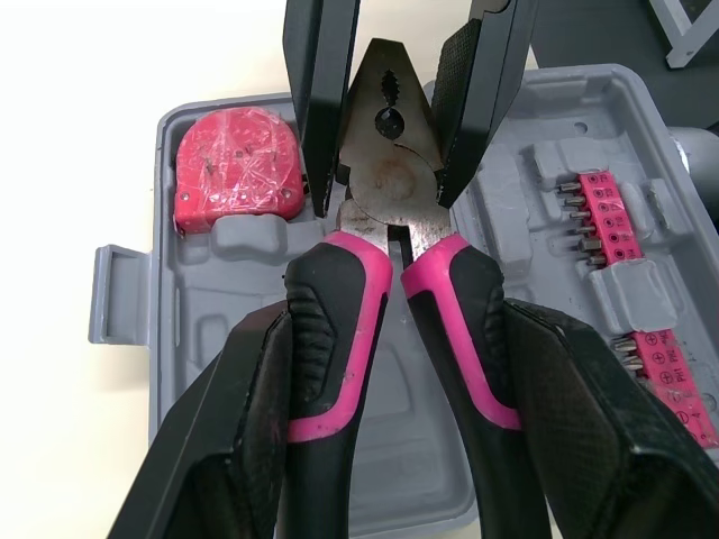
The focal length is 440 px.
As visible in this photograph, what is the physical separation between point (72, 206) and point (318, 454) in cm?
21.6

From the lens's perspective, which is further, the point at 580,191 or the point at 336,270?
the point at 580,191

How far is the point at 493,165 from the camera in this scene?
0.210 m

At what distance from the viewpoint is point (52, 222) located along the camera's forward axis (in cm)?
22.4

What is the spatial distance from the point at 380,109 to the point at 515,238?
117mm

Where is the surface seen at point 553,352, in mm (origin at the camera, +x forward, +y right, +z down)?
(74, 32, 13)

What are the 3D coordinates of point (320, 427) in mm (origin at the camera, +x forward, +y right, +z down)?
(80, -7, 28)

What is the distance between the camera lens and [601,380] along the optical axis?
6.3 centimetres

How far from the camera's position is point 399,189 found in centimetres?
9.8

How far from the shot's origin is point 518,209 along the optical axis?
20.2cm

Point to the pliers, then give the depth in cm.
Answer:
(387, 170), 9.9 cm

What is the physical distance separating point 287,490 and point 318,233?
0.450 feet

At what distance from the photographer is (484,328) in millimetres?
83

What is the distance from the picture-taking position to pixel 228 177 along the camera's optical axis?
7.82 inches

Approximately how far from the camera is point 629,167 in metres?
0.218

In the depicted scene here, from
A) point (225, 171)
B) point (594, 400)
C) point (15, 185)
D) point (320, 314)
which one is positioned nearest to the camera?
point (594, 400)

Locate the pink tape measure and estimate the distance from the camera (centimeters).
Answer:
[238, 167], 20.0 centimeters

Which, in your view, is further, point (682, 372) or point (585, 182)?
point (585, 182)

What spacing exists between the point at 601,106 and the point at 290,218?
6.90 inches
